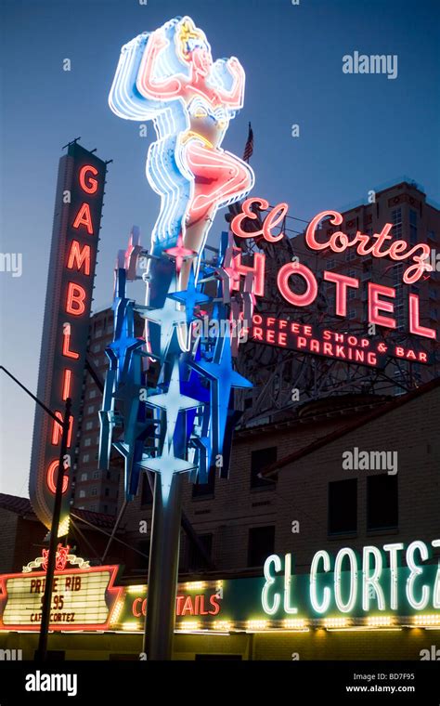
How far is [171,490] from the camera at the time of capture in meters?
24.9

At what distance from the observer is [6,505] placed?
39031 mm

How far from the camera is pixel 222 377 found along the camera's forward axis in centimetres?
2542

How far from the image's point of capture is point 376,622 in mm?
21469

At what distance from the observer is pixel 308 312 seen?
42.8m

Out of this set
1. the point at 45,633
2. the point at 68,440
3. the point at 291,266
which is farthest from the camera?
the point at 291,266

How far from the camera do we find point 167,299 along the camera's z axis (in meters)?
26.1

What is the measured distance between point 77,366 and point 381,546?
36.8 ft

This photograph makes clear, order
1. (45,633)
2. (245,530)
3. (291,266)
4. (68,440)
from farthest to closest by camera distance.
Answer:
(291,266), (245,530), (68,440), (45,633)

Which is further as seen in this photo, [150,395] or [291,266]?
[291,266]

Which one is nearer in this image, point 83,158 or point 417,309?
point 83,158

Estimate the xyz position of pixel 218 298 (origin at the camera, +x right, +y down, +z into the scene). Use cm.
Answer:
(-4, -152, 2619)

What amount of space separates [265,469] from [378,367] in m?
13.4

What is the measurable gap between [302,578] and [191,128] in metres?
14.0

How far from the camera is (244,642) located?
26828 millimetres

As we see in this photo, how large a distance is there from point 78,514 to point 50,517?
1055 centimetres

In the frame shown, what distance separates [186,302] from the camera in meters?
25.7

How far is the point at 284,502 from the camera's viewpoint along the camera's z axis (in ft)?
99.7

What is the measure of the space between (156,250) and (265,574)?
9715mm

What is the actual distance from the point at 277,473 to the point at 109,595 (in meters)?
7.09

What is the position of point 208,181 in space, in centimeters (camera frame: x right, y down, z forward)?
(-35, -522, 2844)

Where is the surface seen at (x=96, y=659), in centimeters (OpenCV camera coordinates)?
(-418, 1031, 3145)

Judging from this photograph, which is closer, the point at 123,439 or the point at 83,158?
the point at 123,439
